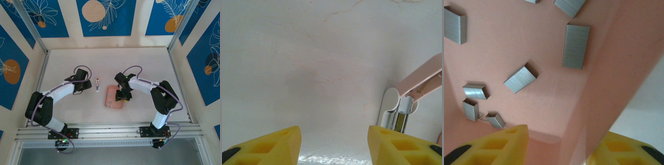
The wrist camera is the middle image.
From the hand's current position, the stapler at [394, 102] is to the right.
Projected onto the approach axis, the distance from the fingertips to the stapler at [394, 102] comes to 4.9 centimeters.
